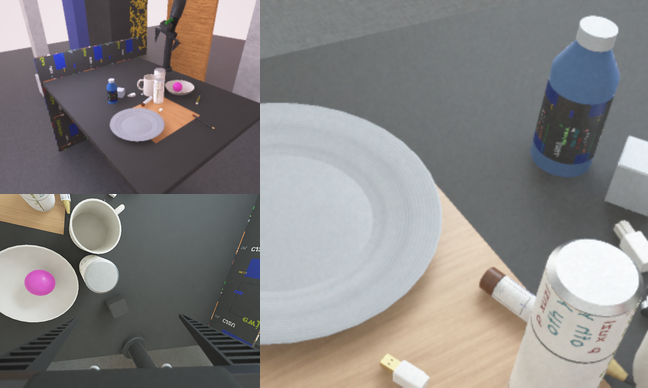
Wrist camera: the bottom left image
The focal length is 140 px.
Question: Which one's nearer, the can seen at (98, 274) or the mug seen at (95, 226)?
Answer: The can

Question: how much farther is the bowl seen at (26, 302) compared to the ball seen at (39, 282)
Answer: About 46 mm

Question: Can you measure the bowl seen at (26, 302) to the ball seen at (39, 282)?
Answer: About 87 mm

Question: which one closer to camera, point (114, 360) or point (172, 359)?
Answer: Point (114, 360)

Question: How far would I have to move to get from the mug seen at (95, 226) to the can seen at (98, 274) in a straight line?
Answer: About 152 mm

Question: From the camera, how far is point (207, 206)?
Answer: About 452 mm

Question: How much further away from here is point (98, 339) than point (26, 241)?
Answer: About 144 mm

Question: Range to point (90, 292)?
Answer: About 382 mm

